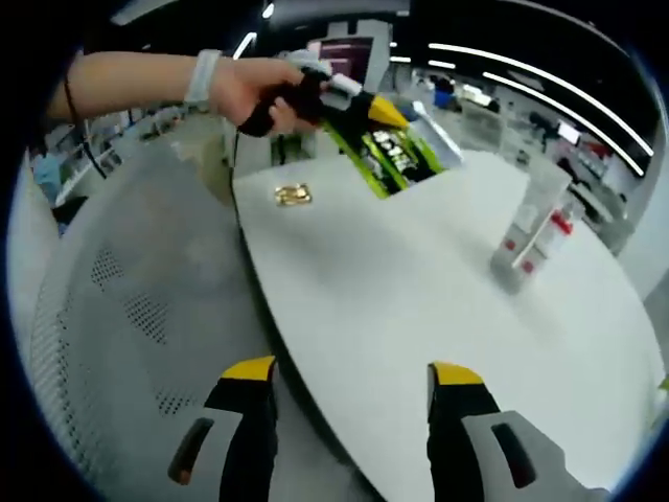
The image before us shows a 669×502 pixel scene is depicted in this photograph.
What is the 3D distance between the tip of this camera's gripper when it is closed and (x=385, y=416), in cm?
9.1

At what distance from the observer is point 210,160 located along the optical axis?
7.028 feet

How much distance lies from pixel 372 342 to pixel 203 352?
0.595 feet

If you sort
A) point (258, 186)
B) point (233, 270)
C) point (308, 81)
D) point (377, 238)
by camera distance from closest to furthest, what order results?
point (308, 81)
point (233, 270)
point (377, 238)
point (258, 186)

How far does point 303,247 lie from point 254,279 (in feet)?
0.259

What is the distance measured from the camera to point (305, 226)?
1.066 feet

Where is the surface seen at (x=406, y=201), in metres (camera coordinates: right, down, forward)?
(0.108, -0.113, 0.397)

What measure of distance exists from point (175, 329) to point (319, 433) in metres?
0.196

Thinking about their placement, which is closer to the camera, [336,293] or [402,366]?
[402,366]

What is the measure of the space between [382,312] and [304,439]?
15.5 cm

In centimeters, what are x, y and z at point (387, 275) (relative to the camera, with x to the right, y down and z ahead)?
(4.8, 1.7, 27.2)

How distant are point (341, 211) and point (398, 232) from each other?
0.099 metres

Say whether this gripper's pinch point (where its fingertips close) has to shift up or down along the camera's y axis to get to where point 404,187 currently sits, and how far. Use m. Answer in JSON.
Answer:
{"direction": "up", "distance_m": 0.130}

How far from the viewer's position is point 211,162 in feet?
6.874

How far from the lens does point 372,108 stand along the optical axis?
195mm

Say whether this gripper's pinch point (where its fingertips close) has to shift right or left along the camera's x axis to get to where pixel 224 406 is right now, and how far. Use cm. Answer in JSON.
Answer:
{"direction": "left", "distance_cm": 5.8}

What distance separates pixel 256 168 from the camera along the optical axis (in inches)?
63.89

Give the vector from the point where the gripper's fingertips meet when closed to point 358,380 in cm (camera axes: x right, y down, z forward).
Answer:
(-0.3, 5.4, 5.6)

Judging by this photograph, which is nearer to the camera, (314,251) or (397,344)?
(397,344)

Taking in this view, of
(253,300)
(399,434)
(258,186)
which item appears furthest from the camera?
(258,186)

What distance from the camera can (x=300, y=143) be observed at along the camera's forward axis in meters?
2.013

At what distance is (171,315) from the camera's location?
20.2 centimetres

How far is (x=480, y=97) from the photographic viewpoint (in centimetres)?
303.0

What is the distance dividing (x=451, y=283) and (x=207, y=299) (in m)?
0.310

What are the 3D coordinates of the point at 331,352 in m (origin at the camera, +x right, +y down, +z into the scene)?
(-0.016, 0.088, 0.200)

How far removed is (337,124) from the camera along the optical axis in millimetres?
209

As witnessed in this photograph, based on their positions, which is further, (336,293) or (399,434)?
(336,293)
